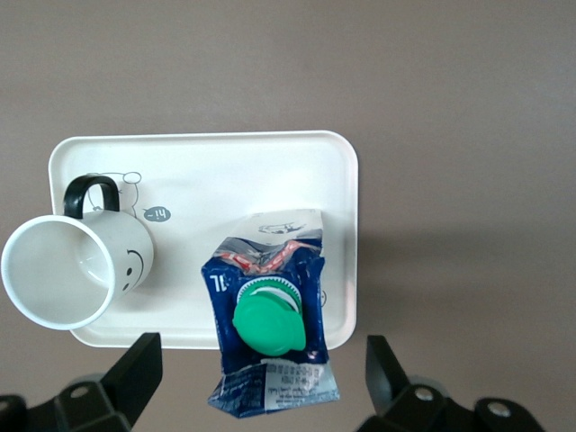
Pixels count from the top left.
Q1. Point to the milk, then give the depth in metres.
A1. column 269, row 311, 0.17 m

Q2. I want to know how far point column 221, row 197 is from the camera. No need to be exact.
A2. 0.35 m

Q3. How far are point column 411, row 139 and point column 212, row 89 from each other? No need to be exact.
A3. 0.20 m

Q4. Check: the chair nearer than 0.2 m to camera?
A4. Not found

